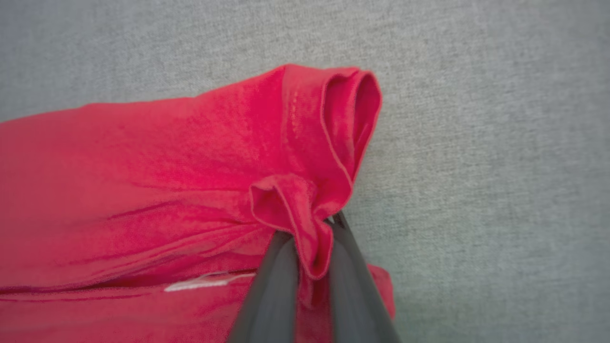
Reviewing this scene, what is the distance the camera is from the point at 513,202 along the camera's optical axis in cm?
9.2

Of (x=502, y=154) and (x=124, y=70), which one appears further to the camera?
(x=124, y=70)

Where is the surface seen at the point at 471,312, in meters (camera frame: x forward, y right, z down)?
(0.094, 0.070, 0.059)

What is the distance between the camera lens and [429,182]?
0.097 metres

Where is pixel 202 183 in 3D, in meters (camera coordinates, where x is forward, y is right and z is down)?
(0.107, -0.046, 0.006)

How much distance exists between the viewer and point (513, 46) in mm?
94

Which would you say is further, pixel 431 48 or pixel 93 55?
pixel 93 55

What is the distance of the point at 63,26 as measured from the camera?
134mm

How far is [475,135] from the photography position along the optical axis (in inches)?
3.73

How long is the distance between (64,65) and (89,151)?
0.216ft

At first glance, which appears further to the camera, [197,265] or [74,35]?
[74,35]

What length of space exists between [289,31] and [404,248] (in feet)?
0.364

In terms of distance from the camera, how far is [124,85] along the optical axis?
123 mm

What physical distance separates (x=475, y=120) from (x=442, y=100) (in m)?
0.016

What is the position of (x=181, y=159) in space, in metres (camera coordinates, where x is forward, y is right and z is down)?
(0.107, -0.056, -0.005)

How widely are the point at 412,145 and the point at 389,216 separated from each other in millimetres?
32

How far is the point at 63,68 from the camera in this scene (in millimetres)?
131

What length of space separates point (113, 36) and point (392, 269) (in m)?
0.189

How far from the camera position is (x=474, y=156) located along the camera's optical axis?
3.72 inches

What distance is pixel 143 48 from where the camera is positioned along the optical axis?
0.122 meters

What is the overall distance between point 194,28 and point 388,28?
0.095 m
